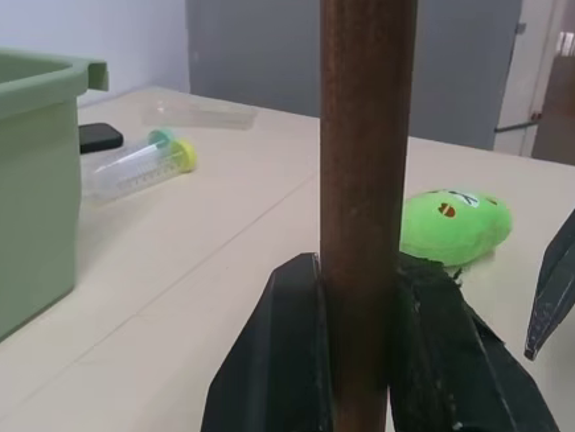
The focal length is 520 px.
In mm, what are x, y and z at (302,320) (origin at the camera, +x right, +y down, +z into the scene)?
(2, 15, 72)

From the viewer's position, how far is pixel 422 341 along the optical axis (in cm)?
6.8

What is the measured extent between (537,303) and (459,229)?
0.192 metres

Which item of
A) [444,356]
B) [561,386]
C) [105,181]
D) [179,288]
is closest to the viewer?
[444,356]

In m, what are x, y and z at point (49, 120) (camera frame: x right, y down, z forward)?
(-0.126, -0.050, 0.278)

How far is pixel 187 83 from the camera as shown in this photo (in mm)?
925

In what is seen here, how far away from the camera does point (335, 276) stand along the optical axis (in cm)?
7.8

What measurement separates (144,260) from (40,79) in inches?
6.17

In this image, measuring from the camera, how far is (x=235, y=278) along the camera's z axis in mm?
362

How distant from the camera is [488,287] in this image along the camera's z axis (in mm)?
351

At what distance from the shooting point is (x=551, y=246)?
18.0cm

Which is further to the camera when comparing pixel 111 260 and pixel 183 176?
pixel 183 176

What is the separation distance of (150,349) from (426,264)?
24.5 cm

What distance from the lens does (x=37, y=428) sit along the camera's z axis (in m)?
0.248

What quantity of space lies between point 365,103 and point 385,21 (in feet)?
0.035

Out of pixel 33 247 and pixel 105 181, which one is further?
pixel 105 181

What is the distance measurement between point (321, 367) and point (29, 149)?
0.834 ft

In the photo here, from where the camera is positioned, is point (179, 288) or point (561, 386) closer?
point (561, 386)

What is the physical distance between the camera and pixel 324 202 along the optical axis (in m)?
0.077

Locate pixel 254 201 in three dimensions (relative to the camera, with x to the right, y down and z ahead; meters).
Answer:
(-0.030, -0.013, 0.473)

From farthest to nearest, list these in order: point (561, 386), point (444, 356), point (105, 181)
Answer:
1. point (105, 181)
2. point (561, 386)
3. point (444, 356)

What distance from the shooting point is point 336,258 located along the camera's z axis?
0.078m
